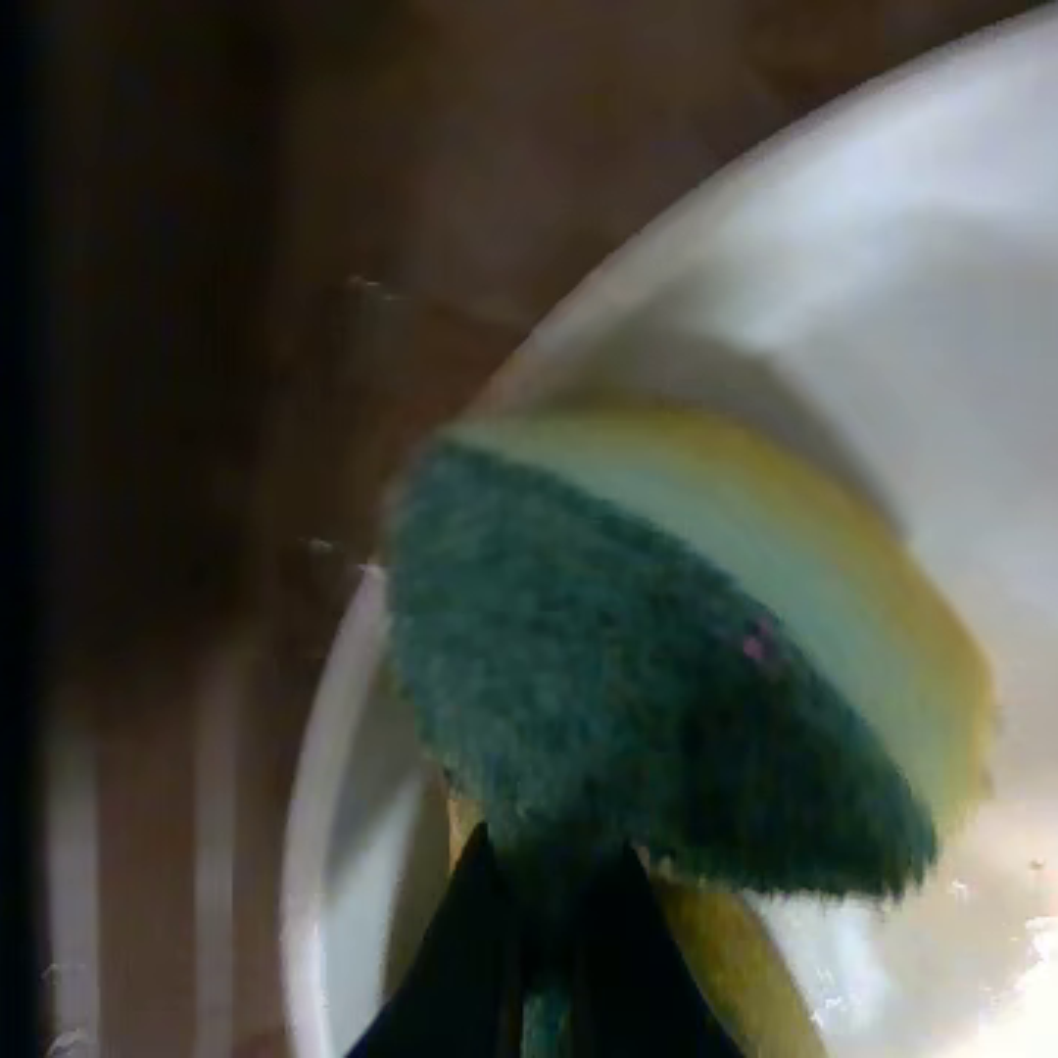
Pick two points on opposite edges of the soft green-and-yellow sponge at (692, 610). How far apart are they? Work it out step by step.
Physical span ≈ 4.3 cm
Edge pixels: (649, 858), (726, 421)
Apparent span = √((726 − 649)² + (858 − 421)²) = 444 px
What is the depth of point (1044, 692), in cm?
10.7
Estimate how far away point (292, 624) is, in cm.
11.6
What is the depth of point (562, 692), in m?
0.077
